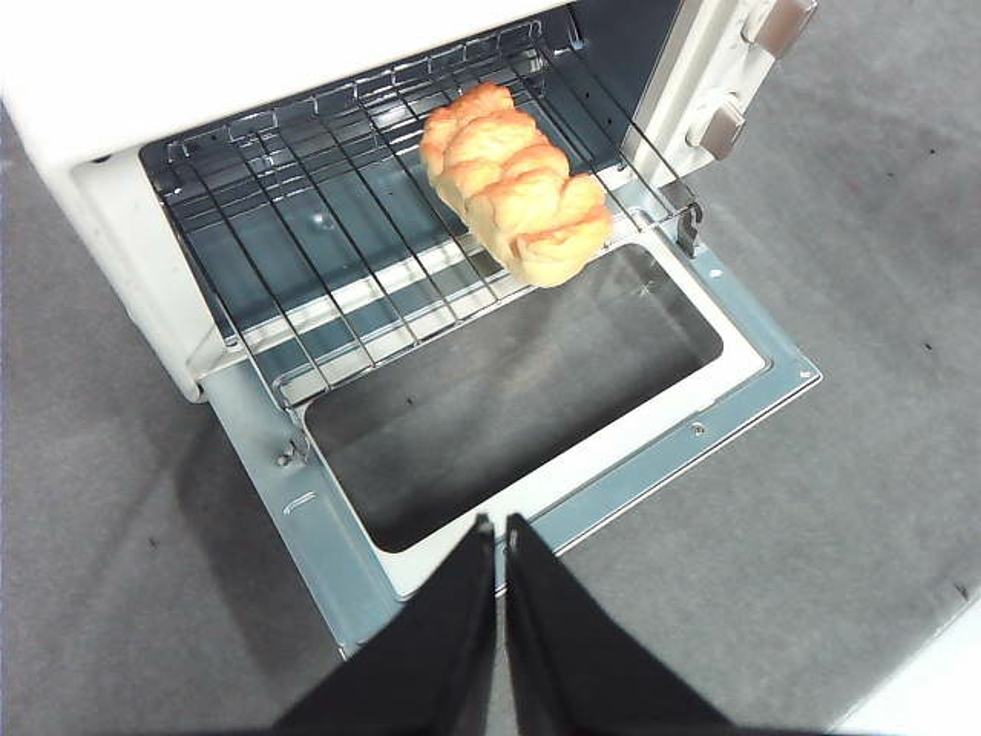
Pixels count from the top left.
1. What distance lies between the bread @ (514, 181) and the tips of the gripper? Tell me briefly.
roughly 217 mm
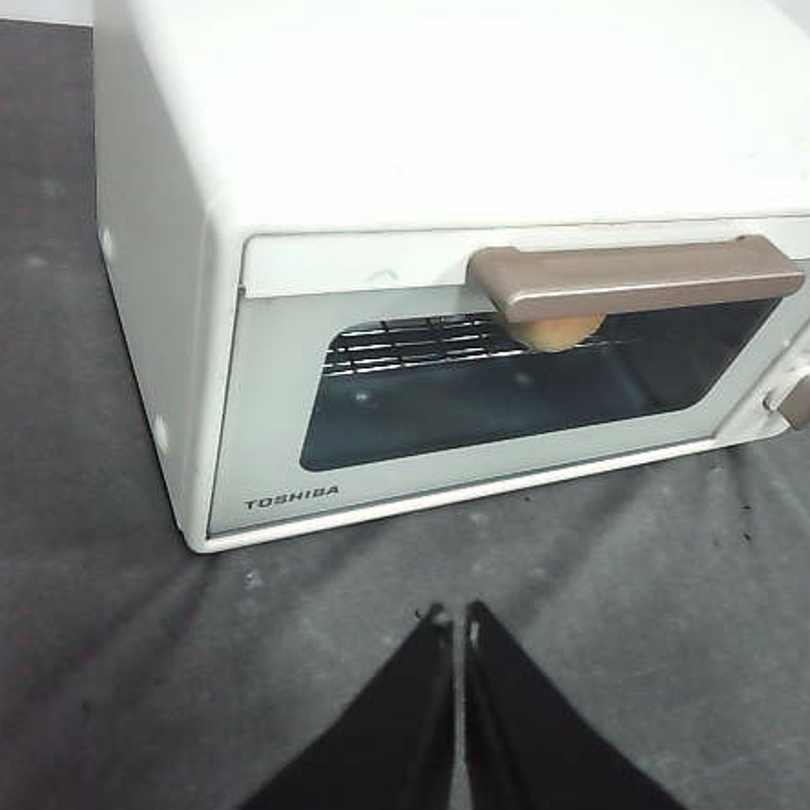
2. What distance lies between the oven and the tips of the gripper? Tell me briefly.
roughly 160 mm
